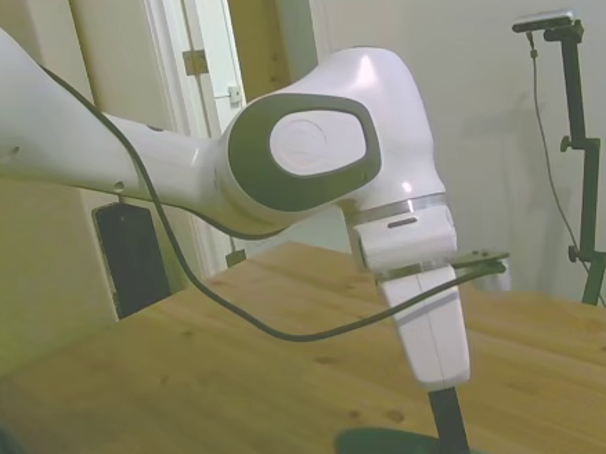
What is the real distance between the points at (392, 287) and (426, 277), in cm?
2.4
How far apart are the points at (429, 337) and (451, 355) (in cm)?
1.8
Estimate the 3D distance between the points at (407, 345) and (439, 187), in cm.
13.5
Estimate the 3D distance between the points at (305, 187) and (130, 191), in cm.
16.6
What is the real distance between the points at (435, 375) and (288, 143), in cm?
17.9
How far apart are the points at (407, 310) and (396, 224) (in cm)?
6.8
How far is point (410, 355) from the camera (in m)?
0.347
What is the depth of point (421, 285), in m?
0.357
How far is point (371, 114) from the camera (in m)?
0.417
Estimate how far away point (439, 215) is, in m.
0.407
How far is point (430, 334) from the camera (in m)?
0.348
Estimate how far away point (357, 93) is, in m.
0.419
